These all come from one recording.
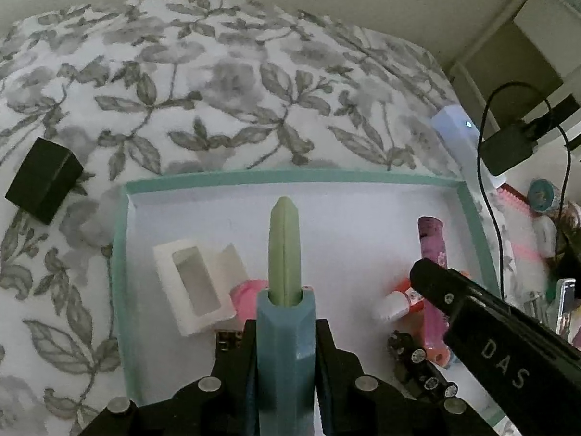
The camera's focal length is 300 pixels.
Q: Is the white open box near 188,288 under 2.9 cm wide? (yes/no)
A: no
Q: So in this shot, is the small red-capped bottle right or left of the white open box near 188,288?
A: right
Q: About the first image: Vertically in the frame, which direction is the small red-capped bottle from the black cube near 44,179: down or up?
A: down
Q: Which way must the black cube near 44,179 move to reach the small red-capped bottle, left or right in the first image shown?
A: right
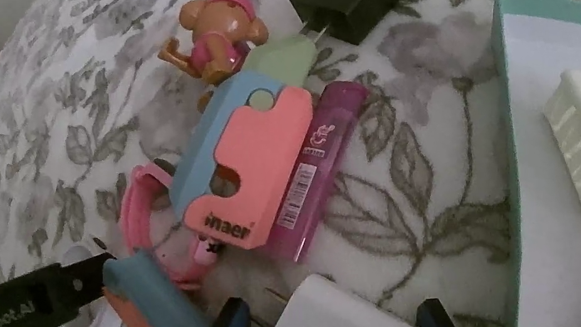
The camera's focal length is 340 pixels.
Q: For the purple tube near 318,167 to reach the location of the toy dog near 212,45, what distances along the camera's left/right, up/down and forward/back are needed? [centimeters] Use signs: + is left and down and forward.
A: [4.7, -5.7, 0.1]
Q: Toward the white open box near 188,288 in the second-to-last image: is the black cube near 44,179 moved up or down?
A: down
